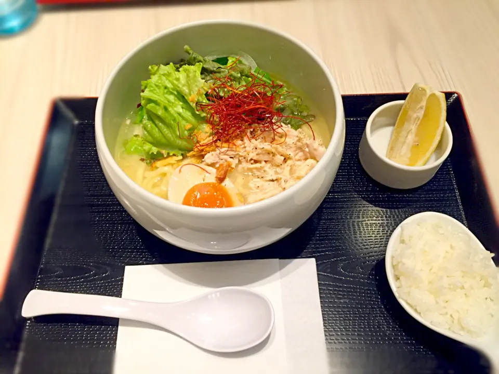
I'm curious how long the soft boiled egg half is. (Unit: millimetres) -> 53
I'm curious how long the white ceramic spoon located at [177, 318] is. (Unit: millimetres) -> 166
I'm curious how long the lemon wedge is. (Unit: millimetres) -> 65
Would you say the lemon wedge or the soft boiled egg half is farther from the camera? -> lemon wedge
